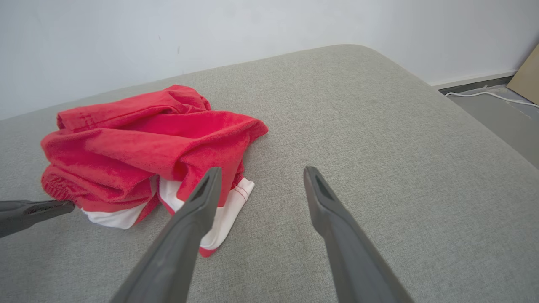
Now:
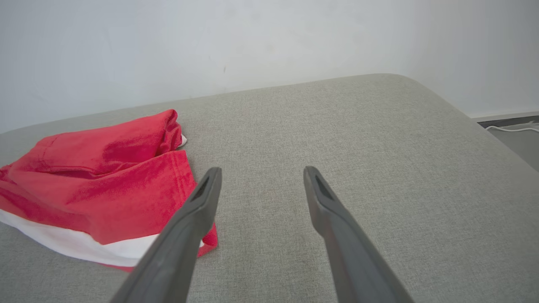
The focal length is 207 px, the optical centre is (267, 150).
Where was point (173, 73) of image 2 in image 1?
[121, 59]
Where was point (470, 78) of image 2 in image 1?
[427, 46]
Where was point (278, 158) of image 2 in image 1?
hidden
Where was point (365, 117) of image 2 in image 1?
[322, 87]
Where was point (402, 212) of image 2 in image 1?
[357, 177]
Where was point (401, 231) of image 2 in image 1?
[355, 195]
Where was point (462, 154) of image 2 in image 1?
[414, 115]
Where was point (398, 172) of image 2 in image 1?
[352, 139]
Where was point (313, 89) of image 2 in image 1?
[270, 63]
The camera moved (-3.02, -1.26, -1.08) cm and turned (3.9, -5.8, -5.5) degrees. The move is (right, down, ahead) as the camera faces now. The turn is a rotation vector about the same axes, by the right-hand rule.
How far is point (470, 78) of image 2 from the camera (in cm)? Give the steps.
Match in image 1: (427, 46)
Lens distortion: too large to triangulate
Depth by eye ≈ 62.5 cm
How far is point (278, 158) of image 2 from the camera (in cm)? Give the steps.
Match in image 1: hidden, so can't triangulate
Depth by eye ≈ 26.8 cm
